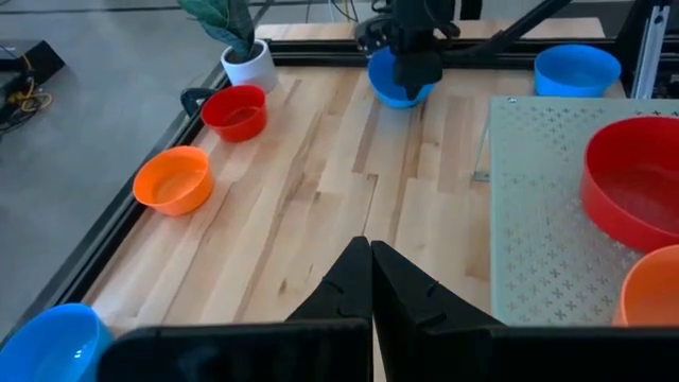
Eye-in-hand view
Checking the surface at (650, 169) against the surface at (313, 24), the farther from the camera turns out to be the surface at (313, 24).
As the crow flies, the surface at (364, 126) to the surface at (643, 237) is 42.1 cm.
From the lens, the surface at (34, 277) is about 160.2 cm away.
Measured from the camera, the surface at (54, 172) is 206.6 cm away.
